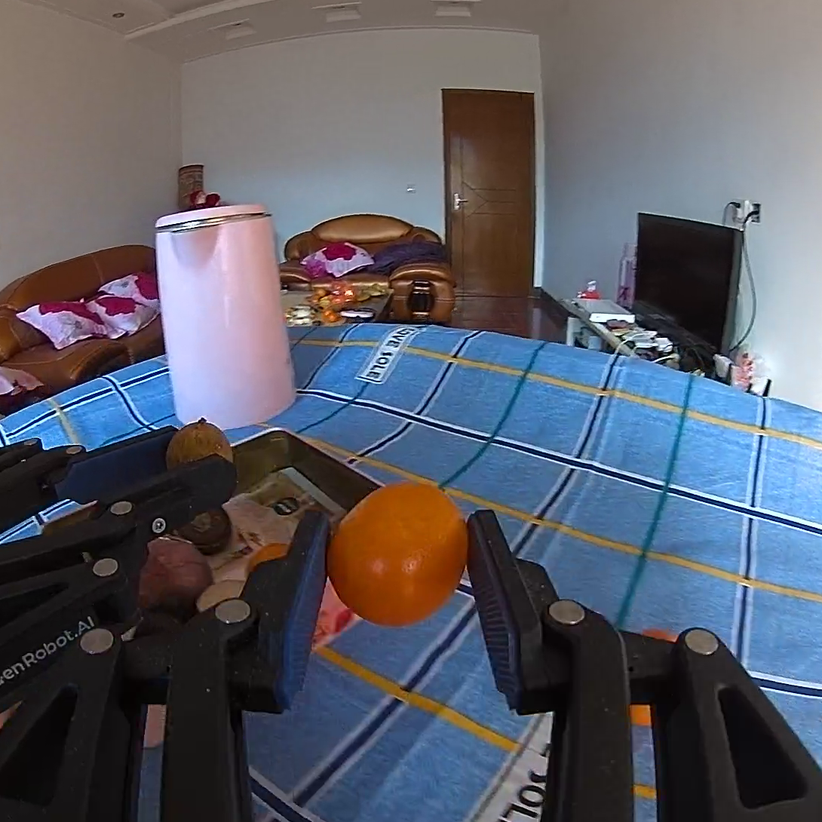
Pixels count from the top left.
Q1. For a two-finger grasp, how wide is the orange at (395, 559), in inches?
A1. That'd be about 1.5 inches.

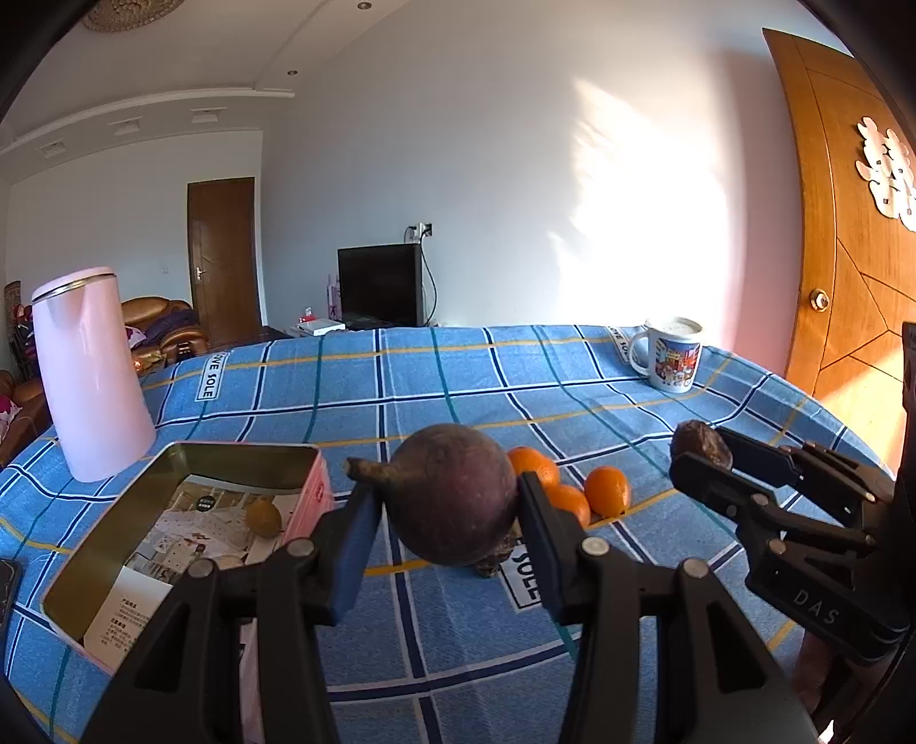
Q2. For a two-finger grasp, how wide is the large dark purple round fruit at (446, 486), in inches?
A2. That'd be about 1.7 inches.

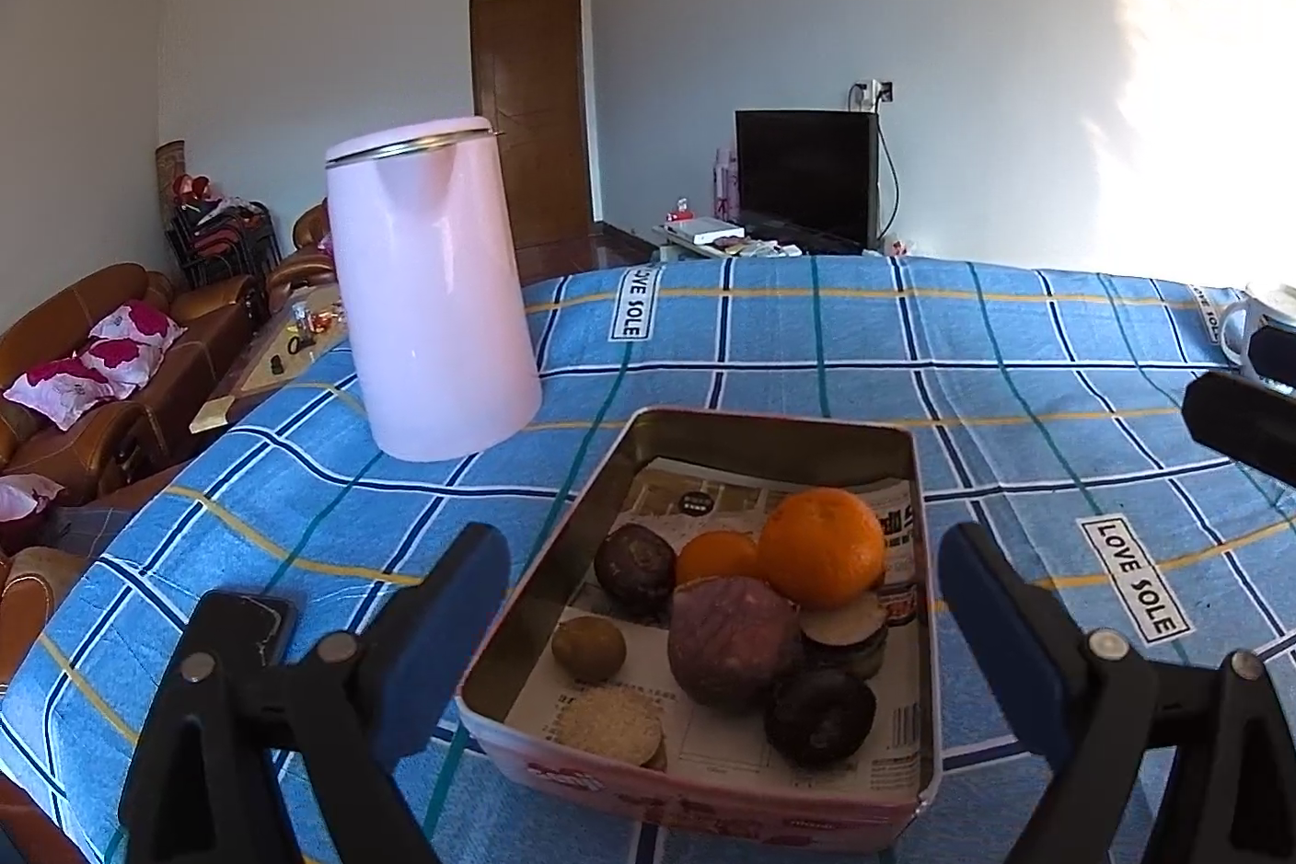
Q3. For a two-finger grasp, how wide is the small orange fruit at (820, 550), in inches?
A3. That'd be about 1.9 inches.

